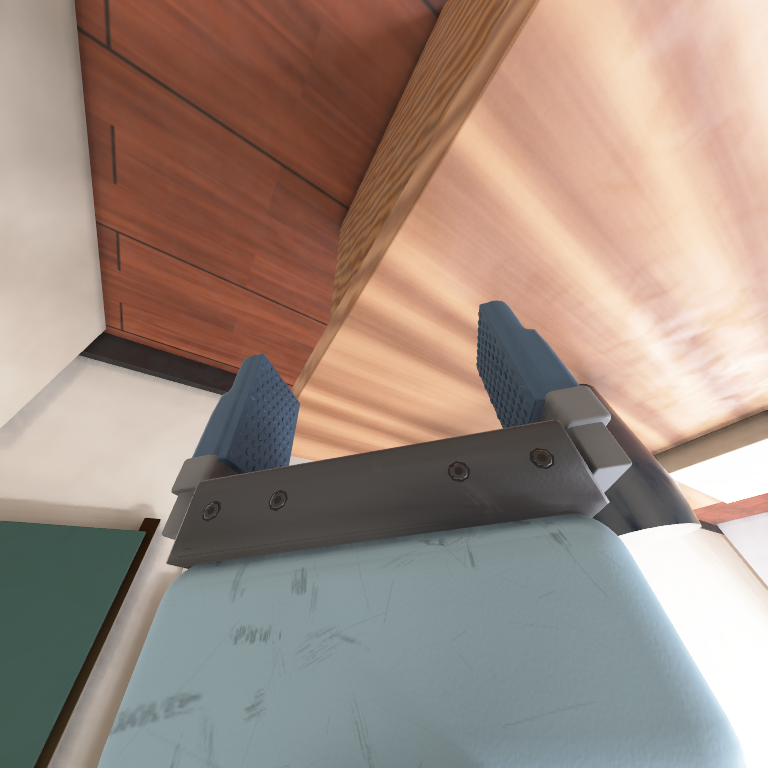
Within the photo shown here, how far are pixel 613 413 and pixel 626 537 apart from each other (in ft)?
0.338

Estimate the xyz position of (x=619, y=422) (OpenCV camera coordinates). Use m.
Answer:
(0.209, 0.034, 0.242)

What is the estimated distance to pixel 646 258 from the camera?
18.3 cm

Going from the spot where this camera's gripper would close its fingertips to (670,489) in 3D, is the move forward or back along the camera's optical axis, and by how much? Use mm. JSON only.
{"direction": "forward", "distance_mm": 70}

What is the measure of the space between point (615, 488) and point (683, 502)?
42mm

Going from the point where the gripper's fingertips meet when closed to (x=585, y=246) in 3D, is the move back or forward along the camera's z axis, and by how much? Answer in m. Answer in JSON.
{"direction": "forward", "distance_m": 0.043}

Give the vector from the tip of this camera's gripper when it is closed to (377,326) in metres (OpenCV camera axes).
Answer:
(-0.001, -0.033, 0.077)

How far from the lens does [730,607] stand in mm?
2782

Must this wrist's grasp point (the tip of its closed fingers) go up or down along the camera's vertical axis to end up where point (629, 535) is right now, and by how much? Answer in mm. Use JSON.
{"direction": "down", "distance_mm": 124}

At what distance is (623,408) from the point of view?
31.3 cm

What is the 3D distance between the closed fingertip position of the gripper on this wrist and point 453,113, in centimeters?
13.6

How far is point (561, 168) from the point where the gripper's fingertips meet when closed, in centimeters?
14.1

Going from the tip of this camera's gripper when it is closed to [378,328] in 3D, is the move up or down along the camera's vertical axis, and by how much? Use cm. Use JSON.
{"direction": "up", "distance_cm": 3.1}

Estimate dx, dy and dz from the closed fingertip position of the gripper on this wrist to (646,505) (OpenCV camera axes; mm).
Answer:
(192, 99, 66)

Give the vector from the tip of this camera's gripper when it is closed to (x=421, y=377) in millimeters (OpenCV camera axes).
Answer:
(38, 5, 121)

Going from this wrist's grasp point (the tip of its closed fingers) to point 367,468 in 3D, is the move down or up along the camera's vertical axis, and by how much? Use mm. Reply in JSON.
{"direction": "down", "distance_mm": 32}

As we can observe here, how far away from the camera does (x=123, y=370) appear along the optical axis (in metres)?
1.062

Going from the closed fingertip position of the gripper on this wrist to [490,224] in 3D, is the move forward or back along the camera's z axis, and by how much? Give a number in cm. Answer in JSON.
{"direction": "forward", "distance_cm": 3.0}

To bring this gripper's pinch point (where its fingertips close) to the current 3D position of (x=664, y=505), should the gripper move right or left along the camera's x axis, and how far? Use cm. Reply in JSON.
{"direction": "right", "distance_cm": 20.3}

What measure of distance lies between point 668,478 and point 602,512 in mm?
54
